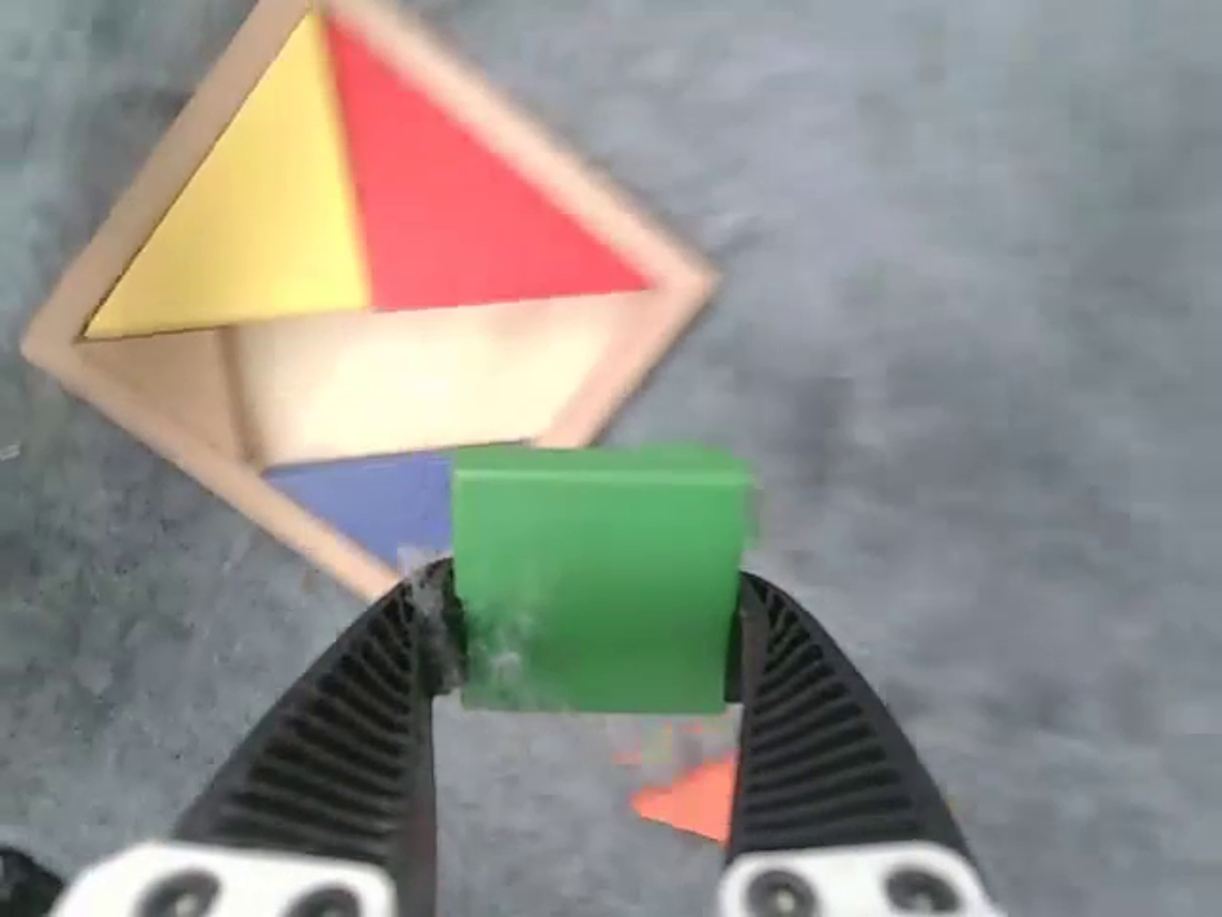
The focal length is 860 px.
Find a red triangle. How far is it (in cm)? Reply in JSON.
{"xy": [461, 234], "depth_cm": 21.5}
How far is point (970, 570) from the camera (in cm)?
24.2
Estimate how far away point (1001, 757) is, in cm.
25.2
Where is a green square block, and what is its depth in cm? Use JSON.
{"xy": [659, 543], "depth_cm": 11.6}
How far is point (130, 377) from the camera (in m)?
0.213
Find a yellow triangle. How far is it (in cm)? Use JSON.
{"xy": [256, 243], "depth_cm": 21.1}
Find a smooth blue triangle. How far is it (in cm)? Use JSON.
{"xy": [388, 501], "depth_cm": 22.8}
